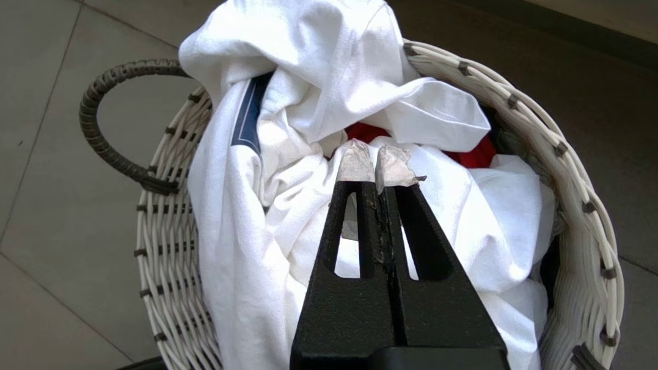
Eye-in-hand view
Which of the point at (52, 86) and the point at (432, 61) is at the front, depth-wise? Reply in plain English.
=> Comparing the point at (52, 86) and the point at (432, 61), the smaller distance from the camera belongs to the point at (432, 61).
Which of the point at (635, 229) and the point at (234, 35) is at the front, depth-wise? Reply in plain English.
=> Comparing the point at (635, 229) and the point at (234, 35), the smaller distance from the camera belongs to the point at (234, 35).
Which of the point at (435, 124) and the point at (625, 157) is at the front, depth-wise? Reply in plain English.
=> Comparing the point at (435, 124) and the point at (625, 157), the smaller distance from the camera belongs to the point at (435, 124).
